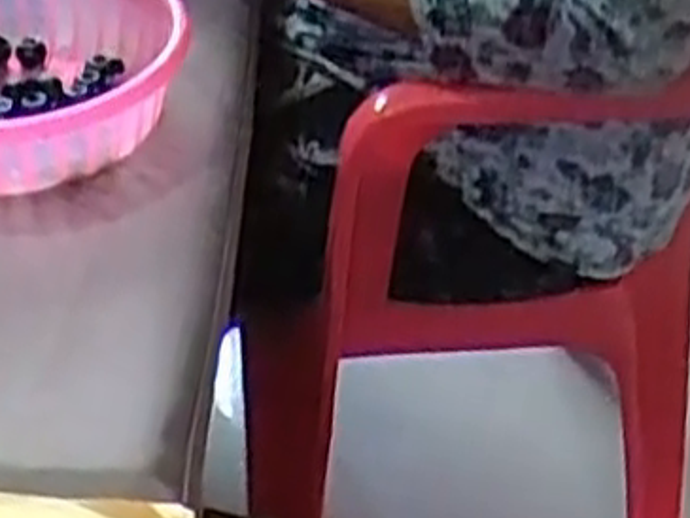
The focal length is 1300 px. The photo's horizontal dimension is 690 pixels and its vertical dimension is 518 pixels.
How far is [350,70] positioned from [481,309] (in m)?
0.174

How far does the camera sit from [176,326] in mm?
517

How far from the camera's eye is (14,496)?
1.453 feet

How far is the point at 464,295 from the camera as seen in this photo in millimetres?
837

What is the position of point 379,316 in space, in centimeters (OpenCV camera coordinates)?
(2.2, 3.7, 84.3)

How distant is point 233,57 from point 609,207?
25.5 centimetres

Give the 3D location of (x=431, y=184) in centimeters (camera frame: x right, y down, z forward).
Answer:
(5.3, -4.5, 80.3)

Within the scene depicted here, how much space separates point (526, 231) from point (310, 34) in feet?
0.596

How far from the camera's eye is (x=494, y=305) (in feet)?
2.792

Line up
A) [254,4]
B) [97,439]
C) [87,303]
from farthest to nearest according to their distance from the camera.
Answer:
[254,4] > [87,303] > [97,439]

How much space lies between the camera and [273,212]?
0.796 meters

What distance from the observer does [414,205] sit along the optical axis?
0.807 m

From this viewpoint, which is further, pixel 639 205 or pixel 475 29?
pixel 639 205

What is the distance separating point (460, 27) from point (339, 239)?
0.545ft

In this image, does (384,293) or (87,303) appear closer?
(87,303)

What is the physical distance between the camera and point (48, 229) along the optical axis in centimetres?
56.3

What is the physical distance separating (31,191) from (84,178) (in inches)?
0.98

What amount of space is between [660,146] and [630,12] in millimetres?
148

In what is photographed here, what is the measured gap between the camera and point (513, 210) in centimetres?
80.0

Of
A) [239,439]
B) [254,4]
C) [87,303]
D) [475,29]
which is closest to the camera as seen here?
[87,303]

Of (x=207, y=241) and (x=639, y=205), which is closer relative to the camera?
(x=207, y=241)

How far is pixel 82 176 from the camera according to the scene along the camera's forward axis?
1.918 feet

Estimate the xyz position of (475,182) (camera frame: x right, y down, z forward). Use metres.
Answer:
(0.078, -0.046, 0.796)
